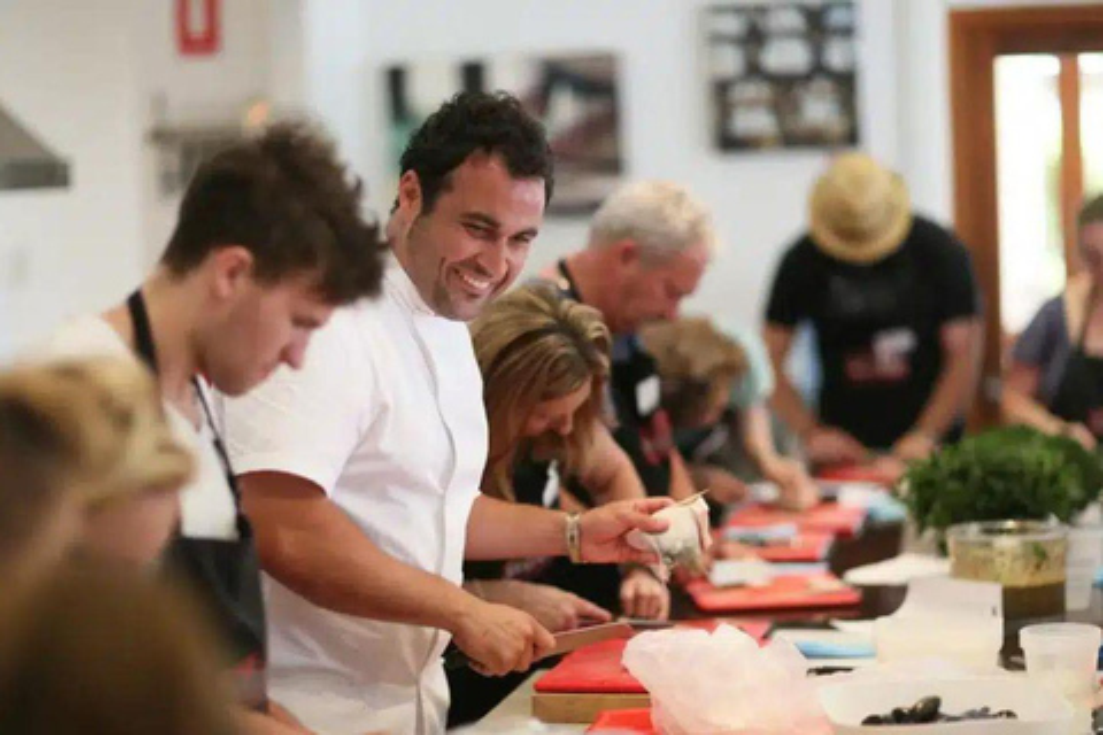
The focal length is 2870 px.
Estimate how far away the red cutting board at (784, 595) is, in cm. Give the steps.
Edges: (688, 595), (859, 590)
Real size ≈ 29.2 cm
Size in pixels = √((859 - 688)² + (595 - 590)²) = 171 px
Depth = focal length × real size / size in pixels = 2870 × 29.2 / 171 = 490.1 cm
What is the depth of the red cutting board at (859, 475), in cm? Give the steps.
Edges: (819, 470), (899, 475)
Real size ≈ 22.3 cm
Size in pixels = √((899 - 819)² + (475 - 470)²) = 80 px
Depth = focal length × real size / size in pixels = 2870 × 22.3 / 80 = 800.0 cm
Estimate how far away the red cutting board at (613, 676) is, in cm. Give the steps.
Edges: (533, 686), (767, 632)
Real size ≈ 31.9 cm
Size in pixels = √((767 - 533)² + (686 - 632)²) = 240 px
Depth = focal length × real size / size in pixels = 2870 × 31.9 / 240 = 381.5 cm
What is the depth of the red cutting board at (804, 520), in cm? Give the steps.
Edges: (734, 511), (865, 521)
Real size ≈ 30.6 cm
Size in pixels = √((865 - 734)² + (521 - 511)²) = 131 px
Depth = focal length × real size / size in pixels = 2870 × 30.6 / 131 = 670.4 cm
